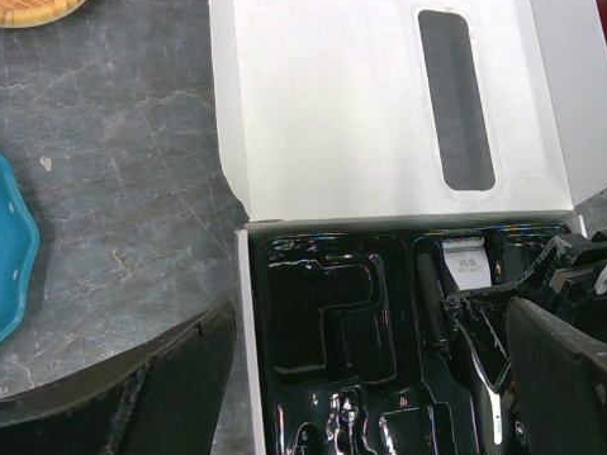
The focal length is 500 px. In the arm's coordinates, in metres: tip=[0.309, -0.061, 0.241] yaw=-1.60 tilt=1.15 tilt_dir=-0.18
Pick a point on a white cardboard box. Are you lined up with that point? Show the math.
White cardboard box: at (327, 128)
Spot straight below the gripper: (282, 347)
Error right in the picture ~ 0.022 m
Error up in the picture ~ 0.148 m
Picture right, in the arm's axes = (cos(yaw), sin(yaw)) = (cos(-1.60), sin(-1.60)) = (-0.029, -1.000)
Picture up, in the arm's axes = (-sin(yaw), cos(yaw)) = (1.000, -0.029)
Move = error right * picture right + error up * picture up = 0.022 * (-0.029, -1.000) + 0.148 * (1.000, -0.029) = (0.147, -0.026) m
Goal = tip + move = (0.309, -0.061) + (0.147, -0.026) = (0.456, -0.087) m
Distance to move = sqrt(0.147**2 + (-0.026)**2) = 0.149 m
Lined up (within 0.02 m)? 0.149 >= 0.02, so no
